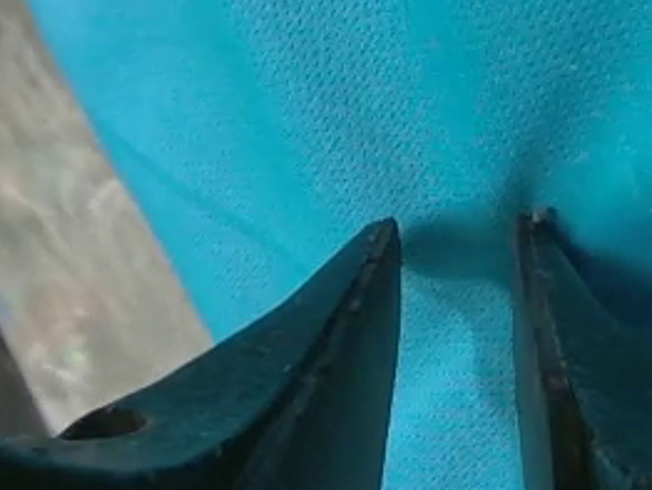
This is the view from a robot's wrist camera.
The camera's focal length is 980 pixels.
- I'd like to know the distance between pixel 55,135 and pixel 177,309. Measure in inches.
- 2.7 in.
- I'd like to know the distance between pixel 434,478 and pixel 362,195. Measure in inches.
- 2.0 in.
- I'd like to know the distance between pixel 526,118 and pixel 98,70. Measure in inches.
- 4.3 in.
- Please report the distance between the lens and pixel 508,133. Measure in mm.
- 129 mm.
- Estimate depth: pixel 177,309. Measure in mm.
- 271 mm.
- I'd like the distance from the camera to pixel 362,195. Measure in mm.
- 154 mm.
